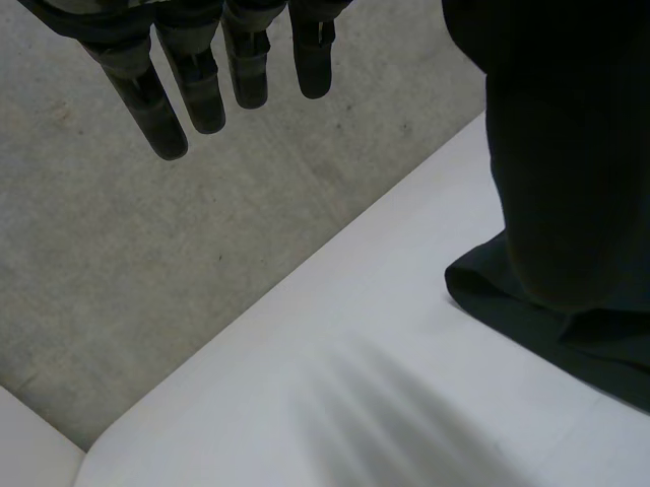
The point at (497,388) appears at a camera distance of 27.3 cm.
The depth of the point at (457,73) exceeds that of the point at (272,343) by 25.7 cm.
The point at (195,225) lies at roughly 65.1 cm from the camera.
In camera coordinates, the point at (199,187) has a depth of 64.6 cm.
